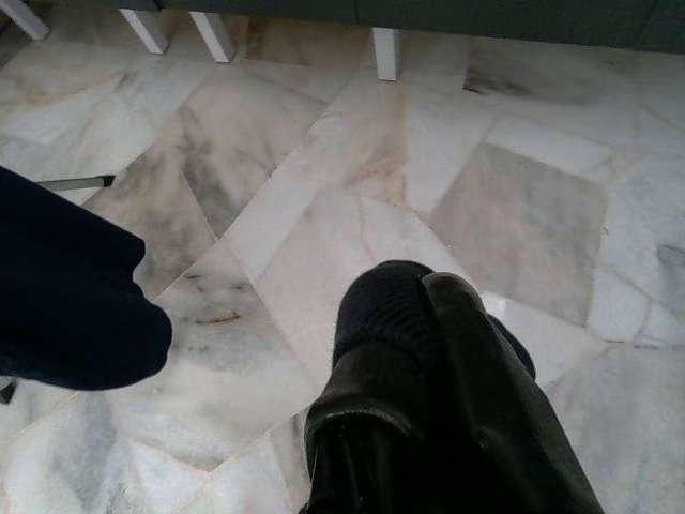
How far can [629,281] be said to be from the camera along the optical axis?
2.271 feet

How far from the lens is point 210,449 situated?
0.71m

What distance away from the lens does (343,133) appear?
0.90 m

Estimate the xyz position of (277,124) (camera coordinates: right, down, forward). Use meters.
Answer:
(-0.141, -0.277, 0.936)

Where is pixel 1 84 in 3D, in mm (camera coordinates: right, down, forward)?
(-920, -455, 1164)

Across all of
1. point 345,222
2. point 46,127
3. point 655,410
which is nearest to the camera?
point 655,410

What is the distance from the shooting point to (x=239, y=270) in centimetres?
82.5

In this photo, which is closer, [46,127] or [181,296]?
[181,296]

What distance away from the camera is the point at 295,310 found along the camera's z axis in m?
0.78

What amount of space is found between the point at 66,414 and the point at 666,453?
3.171 ft

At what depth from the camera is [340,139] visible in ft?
2.92

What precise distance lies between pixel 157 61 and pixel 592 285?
109.4 centimetres

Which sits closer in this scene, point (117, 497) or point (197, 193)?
point (117, 497)

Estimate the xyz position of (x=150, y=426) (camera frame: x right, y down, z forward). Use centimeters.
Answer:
(-33.2, 30.0, 74.4)

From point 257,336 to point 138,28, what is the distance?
2.618 ft

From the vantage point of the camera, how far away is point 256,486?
2.221 feet

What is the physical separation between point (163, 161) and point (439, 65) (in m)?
0.64

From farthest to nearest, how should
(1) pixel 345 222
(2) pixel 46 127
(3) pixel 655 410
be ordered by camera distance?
(2) pixel 46 127 → (1) pixel 345 222 → (3) pixel 655 410

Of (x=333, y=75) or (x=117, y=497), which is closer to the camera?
(x=117, y=497)

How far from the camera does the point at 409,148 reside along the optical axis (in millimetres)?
856

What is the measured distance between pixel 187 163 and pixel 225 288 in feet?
1.03

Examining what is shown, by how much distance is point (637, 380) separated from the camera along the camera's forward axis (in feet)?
2.10

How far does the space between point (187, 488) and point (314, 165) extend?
0.62m
